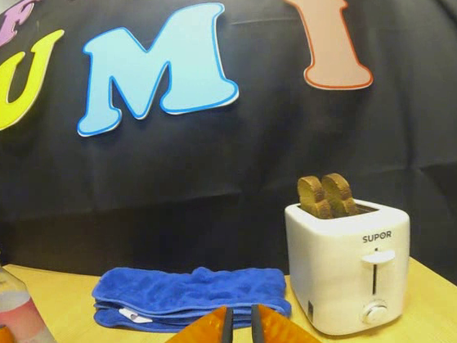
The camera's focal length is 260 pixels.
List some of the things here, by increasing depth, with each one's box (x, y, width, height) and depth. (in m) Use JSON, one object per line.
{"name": "white toaster", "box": [285, 200, 125, 135], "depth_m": 0.249}
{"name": "blue towel", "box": [92, 268, 199, 64], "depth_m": 0.360}
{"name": "colorful letter cutout", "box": [78, 2, 161, 135], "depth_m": 0.447}

